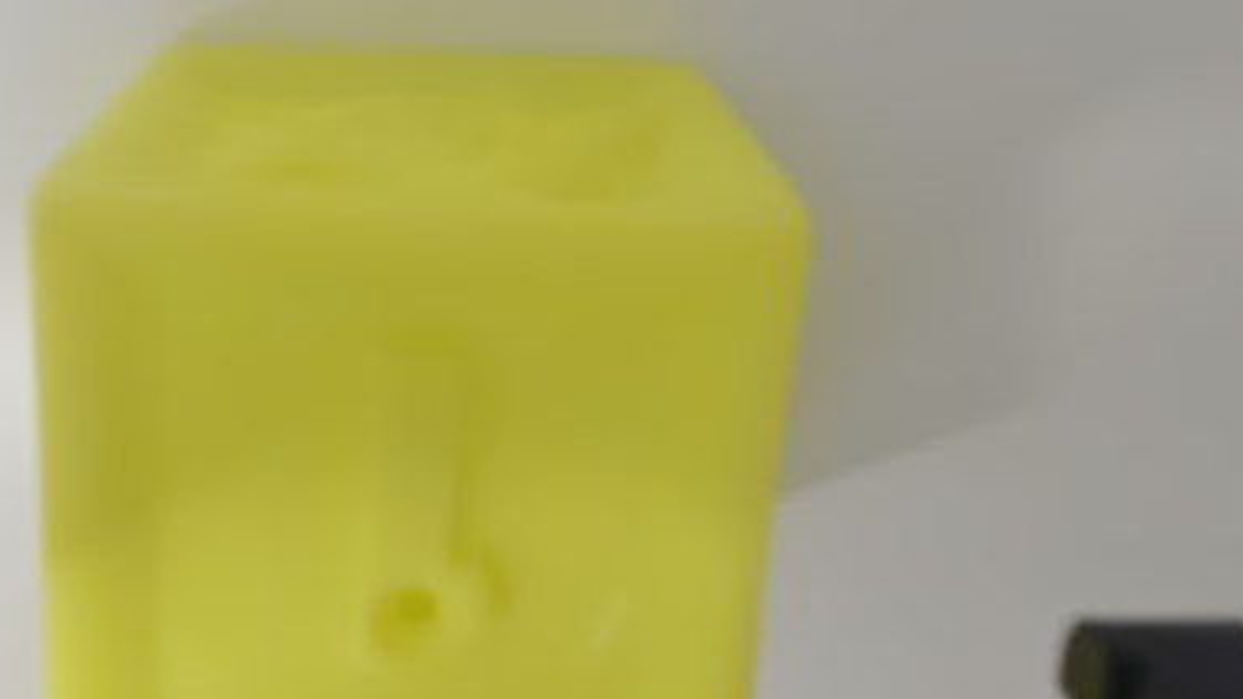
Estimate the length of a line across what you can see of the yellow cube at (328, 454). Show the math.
Actual size ≈ 5.2 cm
Opposite edges: (44, 443), (772, 472)
Size in pixels = √((772 - 44)² + (472 - 443)²) = 729 px
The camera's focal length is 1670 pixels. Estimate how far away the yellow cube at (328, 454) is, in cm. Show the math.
Depth = focal length · actual size / size in pixels = 1670 · 5.2 / 729 = 11.9 cm
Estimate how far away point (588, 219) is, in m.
0.116
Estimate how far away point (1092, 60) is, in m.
0.164
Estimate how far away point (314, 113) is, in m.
0.142
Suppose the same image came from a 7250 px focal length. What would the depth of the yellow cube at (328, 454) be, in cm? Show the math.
Depth = focal length · actual size / size in pixels = 7250 · 5.2 / 729 = 51.7 cm
